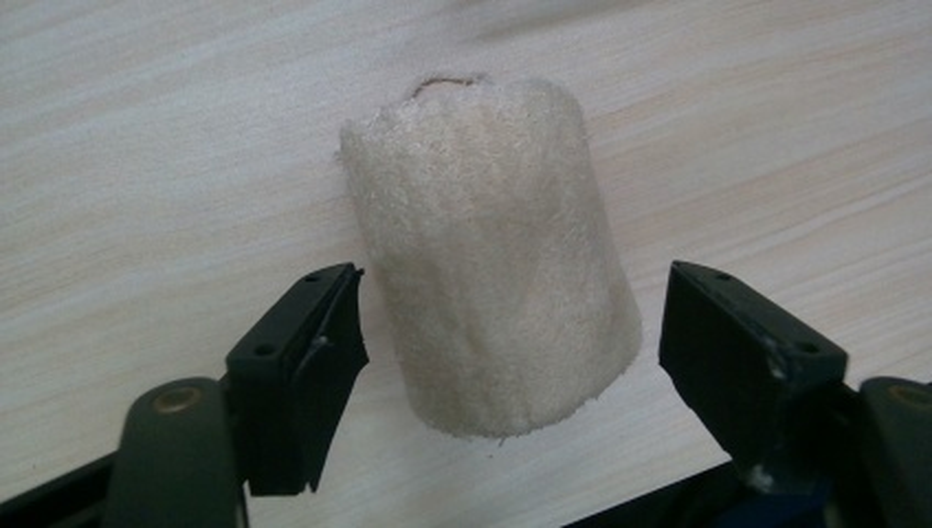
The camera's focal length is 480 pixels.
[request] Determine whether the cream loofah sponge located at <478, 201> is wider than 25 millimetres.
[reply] Yes.
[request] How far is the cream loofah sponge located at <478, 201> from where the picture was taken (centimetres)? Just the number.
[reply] 9.9
